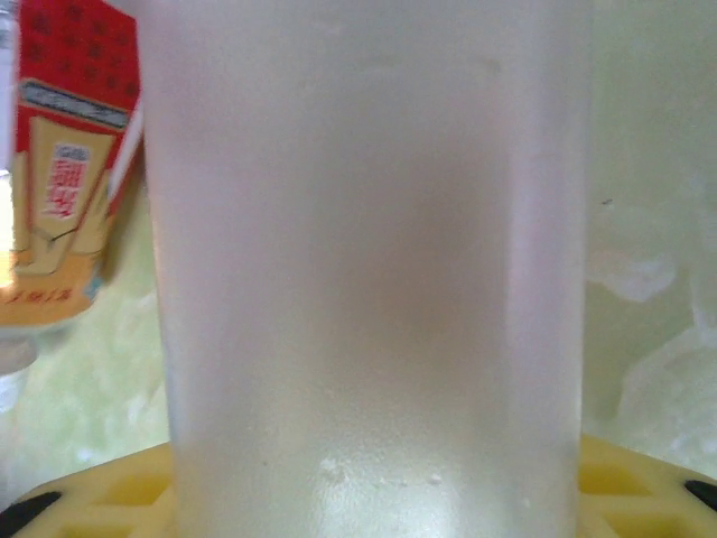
Between the blurred red label at pixel (x=74, y=167) and the frosted bottle at pixel (x=369, y=269), which is further from where the shot was taken?

the blurred red label

Ranking pixel (x=697, y=256) and pixel (x=608, y=454) by distance from the camera, which comes out farther?

pixel (x=697, y=256)

Depth reading at pixel (x=496, y=466) (inches)?

2.1 inches

